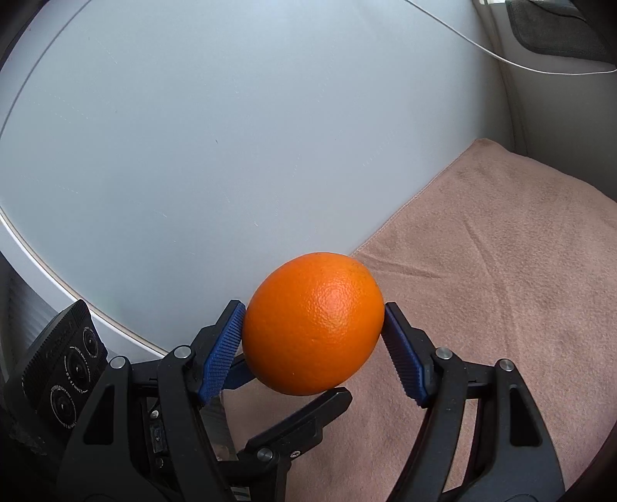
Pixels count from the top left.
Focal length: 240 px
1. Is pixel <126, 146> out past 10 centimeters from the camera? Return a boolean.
True
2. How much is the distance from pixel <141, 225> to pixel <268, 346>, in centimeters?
17.5
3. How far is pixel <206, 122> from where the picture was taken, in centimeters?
16.2
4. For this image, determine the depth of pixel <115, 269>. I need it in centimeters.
18.2
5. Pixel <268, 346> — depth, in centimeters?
9.2
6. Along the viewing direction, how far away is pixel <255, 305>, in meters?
0.103
